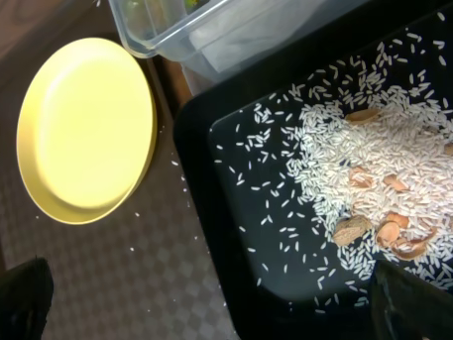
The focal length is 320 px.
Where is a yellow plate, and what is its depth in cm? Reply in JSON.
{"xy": [86, 125], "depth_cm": 33.2}
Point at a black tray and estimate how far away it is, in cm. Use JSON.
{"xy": [279, 322], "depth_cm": 23.8}
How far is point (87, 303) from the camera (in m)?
0.325
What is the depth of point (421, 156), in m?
0.202
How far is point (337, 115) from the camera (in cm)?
22.6
